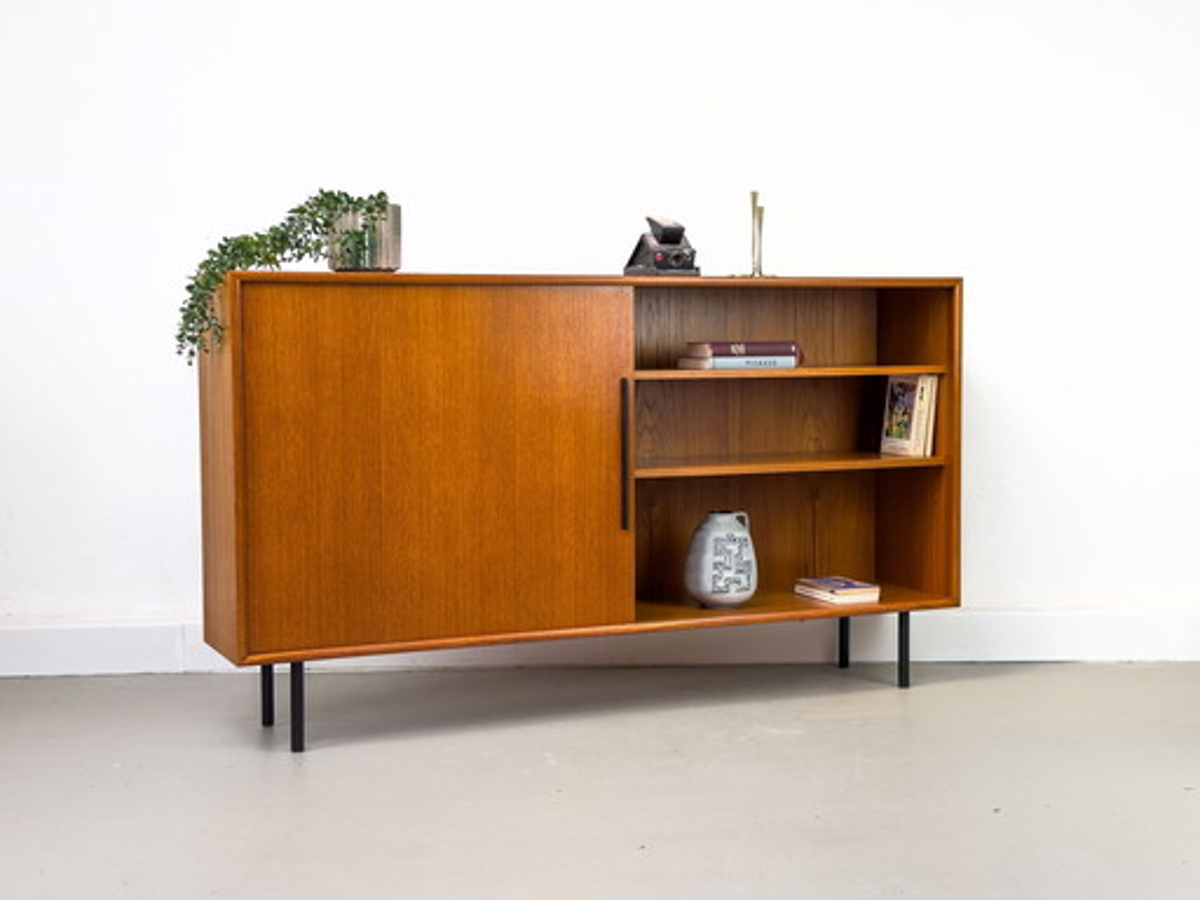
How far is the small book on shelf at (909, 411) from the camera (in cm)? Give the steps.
Edges: (914, 374), (905, 457)
True size: about 23.5 cm
Size in pixels = sqrt((914 - 905)^2 + (457 - 374)^2) = 83 px
Focal length: about 1560 px
Distance from the camera = focal length * true size / size in pixels = 1560 * 23.5 / 83 = 441.7 cm
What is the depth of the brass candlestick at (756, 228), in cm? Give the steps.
Edges: (757, 190), (757, 277)
True size: about 23.7 cm
Size in pixels = 277 - 190 = 87 px
Distance from the camera = focal length * true size / size in pixels = 1560 * 23.7 / 87 = 425.0 cm
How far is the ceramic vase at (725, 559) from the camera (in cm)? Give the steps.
Edges: (720, 510), (720, 607)
True size: about 26.4 cm
Size in pixels = 607 - 510 = 97 px
Distance from the camera = focal length * true size / size in pixels = 1560 * 26.4 / 97 = 424.6 cm
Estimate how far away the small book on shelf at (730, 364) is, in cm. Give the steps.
Edges: (678, 364), (798, 362)
True size: about 32.3 cm
Size in pixels = sqrt((798 - 678)^2 + (364 - 362)^2) = 120 px
Distance from the camera = focal length * true size / size in pixels = 1560 * 32.3 / 120 = 419.9 cm
